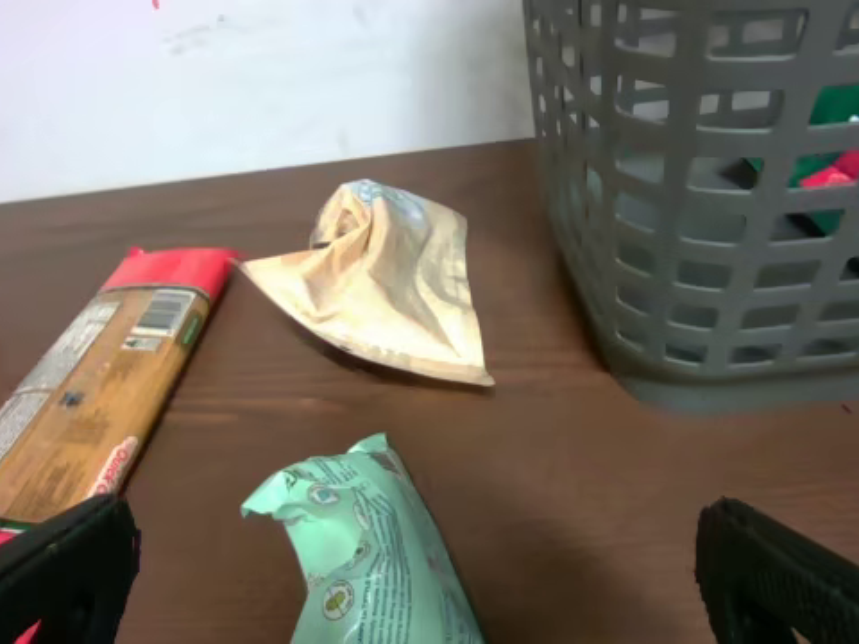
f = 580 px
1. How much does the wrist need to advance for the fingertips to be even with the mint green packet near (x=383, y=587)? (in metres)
0.067
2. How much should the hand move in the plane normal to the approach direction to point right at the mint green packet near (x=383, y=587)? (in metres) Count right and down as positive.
(-0.010, 0.096)
